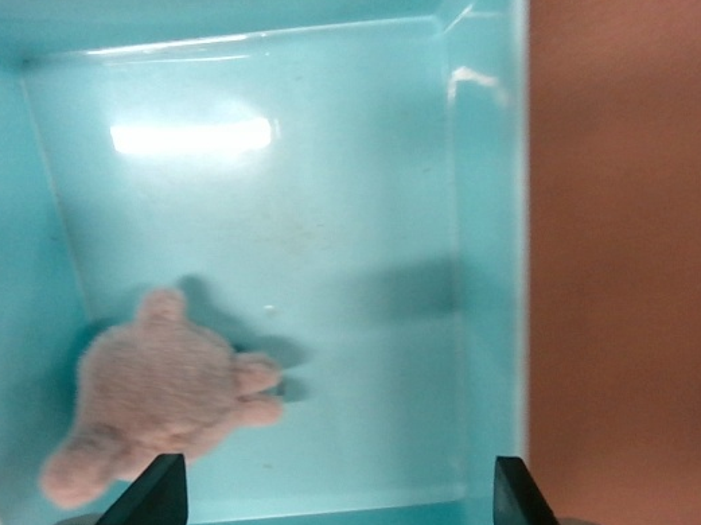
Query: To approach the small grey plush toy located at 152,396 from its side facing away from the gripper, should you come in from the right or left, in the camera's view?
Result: left
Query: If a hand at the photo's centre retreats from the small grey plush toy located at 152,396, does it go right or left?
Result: right
